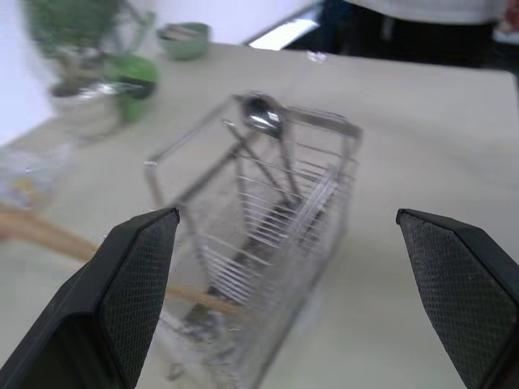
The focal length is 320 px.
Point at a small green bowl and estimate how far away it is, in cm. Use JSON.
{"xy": [184, 39], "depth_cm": 75.9}
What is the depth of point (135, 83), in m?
0.529
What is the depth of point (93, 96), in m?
0.505
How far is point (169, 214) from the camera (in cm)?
9.6
